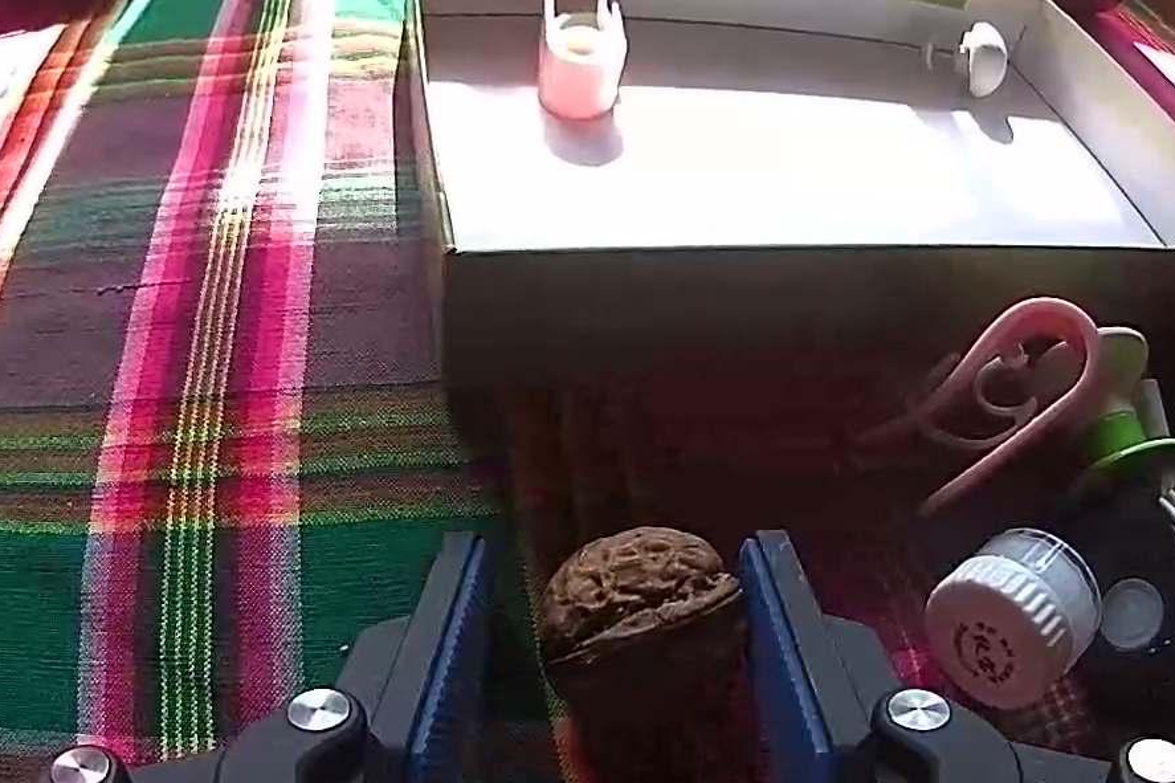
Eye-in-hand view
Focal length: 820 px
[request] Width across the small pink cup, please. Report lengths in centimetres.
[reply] 2 cm
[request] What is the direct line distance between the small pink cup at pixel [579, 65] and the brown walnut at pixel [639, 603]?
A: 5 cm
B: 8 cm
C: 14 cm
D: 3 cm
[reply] C
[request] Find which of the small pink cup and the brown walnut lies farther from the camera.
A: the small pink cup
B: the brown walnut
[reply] A
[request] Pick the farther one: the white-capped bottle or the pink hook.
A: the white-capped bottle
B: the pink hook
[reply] B
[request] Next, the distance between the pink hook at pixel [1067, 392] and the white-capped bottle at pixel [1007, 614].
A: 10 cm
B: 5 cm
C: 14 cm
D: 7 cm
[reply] B
